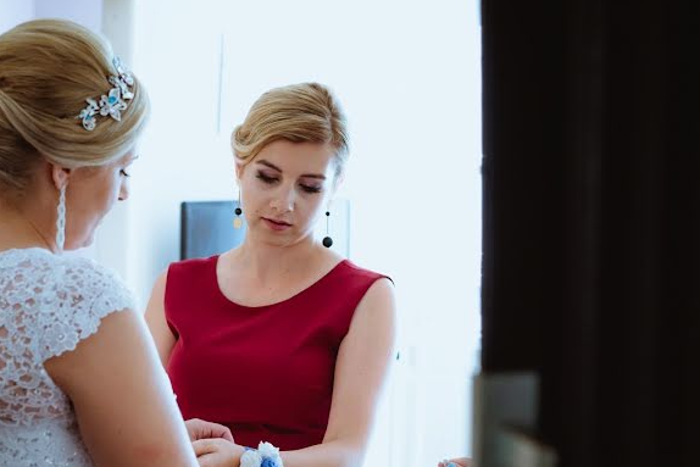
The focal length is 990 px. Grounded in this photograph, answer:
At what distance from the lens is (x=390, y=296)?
1.80 metres

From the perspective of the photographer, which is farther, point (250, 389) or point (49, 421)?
point (250, 389)

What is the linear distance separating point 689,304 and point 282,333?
1245 millimetres

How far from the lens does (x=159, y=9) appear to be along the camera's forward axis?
369 centimetres

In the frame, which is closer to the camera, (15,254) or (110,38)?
(15,254)

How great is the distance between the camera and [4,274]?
108cm

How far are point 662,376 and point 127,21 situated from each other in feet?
10.7

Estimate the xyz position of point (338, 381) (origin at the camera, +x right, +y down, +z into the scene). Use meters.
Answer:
(-0.02, 0.26, 1.73)

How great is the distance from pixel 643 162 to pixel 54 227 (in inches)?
31.8

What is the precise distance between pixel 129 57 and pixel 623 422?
323cm

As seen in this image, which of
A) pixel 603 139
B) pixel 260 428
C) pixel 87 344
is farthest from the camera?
pixel 260 428

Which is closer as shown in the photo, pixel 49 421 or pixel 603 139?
pixel 603 139

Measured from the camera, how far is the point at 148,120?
1269 millimetres

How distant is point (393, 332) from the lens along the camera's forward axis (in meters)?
1.79

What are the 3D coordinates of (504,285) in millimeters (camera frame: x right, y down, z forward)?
(93, 32, 606)

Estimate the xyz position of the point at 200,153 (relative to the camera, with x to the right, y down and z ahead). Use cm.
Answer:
(-59, -32, 389)

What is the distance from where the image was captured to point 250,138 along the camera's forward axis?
6.09ft

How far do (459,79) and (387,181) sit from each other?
0.58 meters

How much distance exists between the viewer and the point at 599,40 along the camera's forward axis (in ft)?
1.92

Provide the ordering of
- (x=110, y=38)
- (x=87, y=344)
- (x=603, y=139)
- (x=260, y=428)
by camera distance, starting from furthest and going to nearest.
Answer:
(x=110, y=38) > (x=260, y=428) > (x=87, y=344) > (x=603, y=139)

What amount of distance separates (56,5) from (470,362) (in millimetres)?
2875

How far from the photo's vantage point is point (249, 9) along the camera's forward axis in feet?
13.3

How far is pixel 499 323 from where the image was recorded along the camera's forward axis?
0.60 m
